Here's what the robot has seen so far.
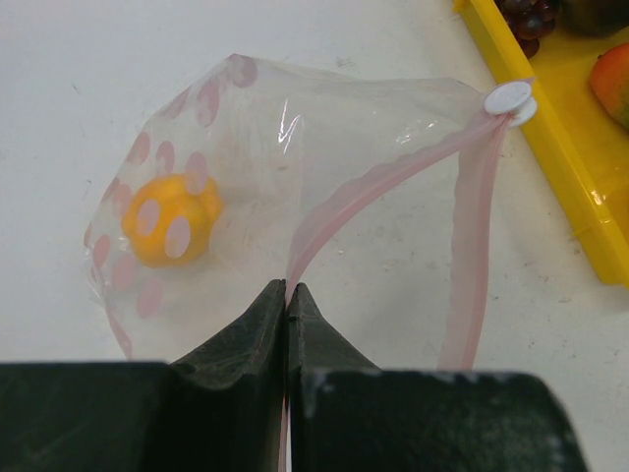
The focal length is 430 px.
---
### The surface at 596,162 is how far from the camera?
38.4 cm

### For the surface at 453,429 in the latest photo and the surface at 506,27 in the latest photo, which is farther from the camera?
the surface at 506,27 in the latest photo

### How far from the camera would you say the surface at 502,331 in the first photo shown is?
36.0 cm

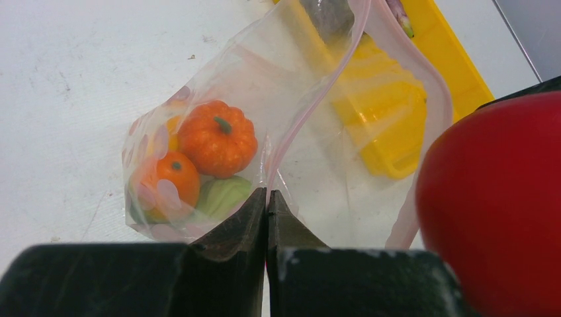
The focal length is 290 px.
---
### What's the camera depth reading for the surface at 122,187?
34.4 cm

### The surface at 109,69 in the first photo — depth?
46.6 cm

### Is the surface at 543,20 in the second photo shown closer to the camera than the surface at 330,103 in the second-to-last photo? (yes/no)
no

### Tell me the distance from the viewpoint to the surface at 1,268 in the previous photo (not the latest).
42.2 cm

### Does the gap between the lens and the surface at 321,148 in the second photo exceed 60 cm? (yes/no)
no

